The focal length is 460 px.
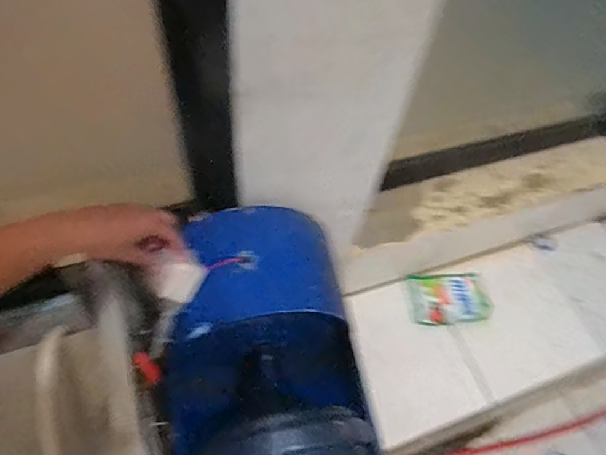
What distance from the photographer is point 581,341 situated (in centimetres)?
134.5

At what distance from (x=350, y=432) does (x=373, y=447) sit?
0.040 metres

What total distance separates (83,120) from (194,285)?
0.892ft

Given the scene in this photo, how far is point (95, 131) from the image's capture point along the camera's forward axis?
0.652m

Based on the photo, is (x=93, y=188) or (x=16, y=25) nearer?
(x=16, y=25)

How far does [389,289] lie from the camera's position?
4.336ft

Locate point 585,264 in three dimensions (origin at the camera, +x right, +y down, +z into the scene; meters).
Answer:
(0.877, 0.115, 1.440)

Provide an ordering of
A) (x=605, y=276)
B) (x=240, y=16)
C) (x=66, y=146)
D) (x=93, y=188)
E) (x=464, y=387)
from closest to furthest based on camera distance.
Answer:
(x=240, y=16), (x=66, y=146), (x=93, y=188), (x=464, y=387), (x=605, y=276)

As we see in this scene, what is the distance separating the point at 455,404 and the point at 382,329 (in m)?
0.257

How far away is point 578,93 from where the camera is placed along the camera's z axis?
1.207 meters

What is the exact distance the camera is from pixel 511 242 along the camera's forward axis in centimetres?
148.7

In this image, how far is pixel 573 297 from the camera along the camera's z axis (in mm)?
1408

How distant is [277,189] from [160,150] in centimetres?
19.7

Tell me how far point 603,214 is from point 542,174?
373 mm

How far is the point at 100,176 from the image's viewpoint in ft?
2.284

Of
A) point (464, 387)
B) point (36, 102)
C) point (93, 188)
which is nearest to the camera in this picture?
point (36, 102)

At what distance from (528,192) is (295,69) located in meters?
0.955

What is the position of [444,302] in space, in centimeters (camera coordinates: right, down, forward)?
(40.1, 21.4, 131.9)

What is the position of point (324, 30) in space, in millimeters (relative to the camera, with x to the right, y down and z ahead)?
(25, -229, 539)

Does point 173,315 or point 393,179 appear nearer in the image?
point 173,315

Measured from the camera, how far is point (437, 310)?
1.307 m

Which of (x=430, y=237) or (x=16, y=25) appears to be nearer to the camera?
(x=16, y=25)

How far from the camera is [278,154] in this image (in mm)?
681
